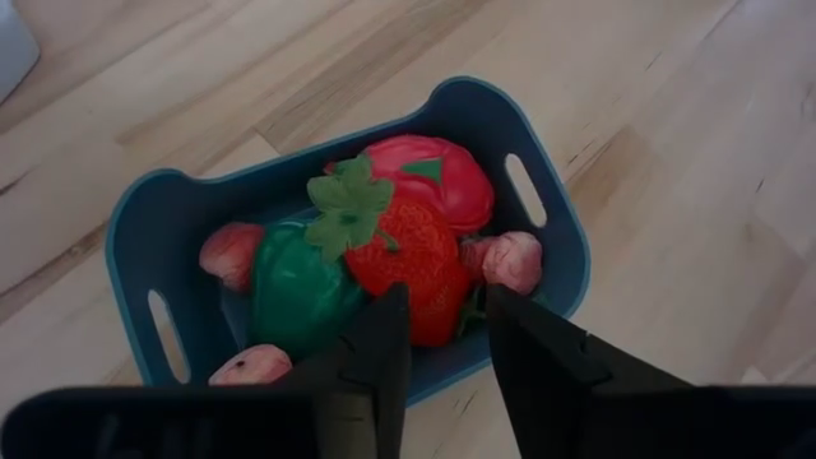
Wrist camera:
If the camera were pointing due south, would the green pepper at (300,287) be east or west of the teal tupperware?
east
If the camera pans right, does the teal tupperware leave the frame earlier or later than whatever is at the centre right now?
later
If a box is put right beside the green pepper at (300,287) on its right-hand side in the picture, is it horizontally closer to the red tomato at (432,177) than the green pepper at (300,287) is?
yes
